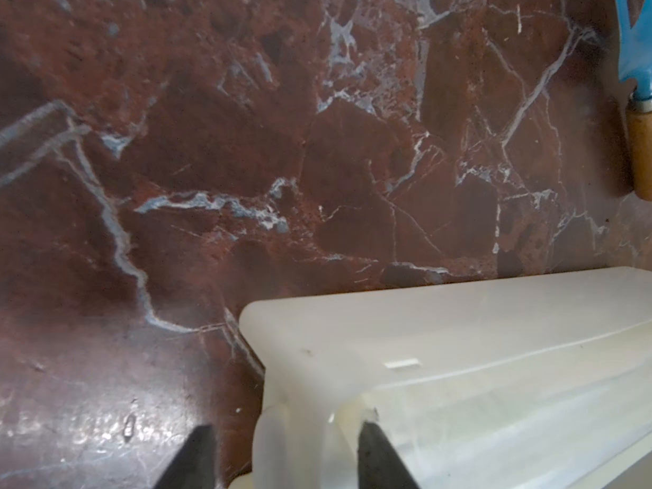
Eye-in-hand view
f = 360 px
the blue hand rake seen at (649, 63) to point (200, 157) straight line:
11 inches
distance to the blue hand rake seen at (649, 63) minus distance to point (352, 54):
4 inches
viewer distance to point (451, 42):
7 inches
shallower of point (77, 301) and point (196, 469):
point (196, 469)
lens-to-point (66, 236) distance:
4 inches
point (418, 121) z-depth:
7 inches
